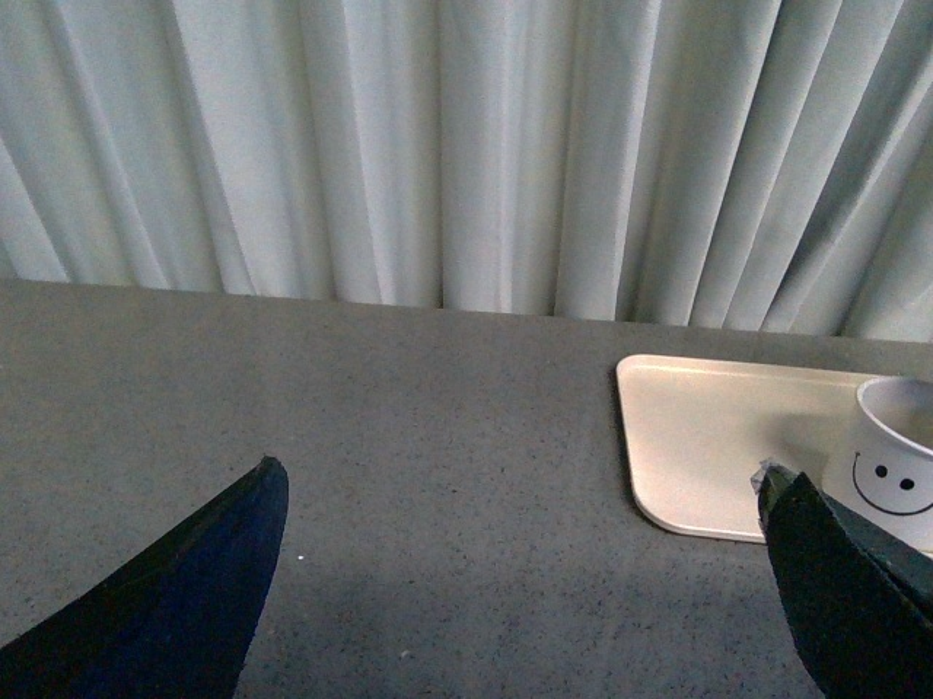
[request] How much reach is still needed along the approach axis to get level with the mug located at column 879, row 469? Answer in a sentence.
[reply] To be level with the mug located at column 879, row 469, the gripper must still advance 206mm.
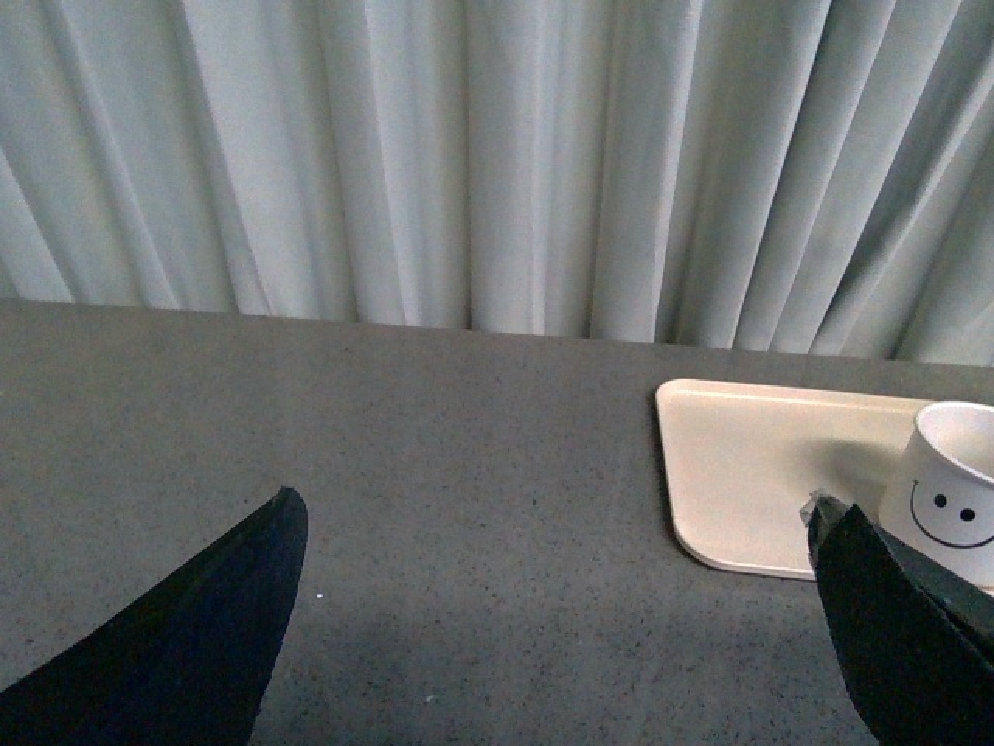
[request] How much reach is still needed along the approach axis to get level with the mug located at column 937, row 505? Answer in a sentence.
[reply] To be level with the mug located at column 937, row 505, the gripper must still advance 205mm.
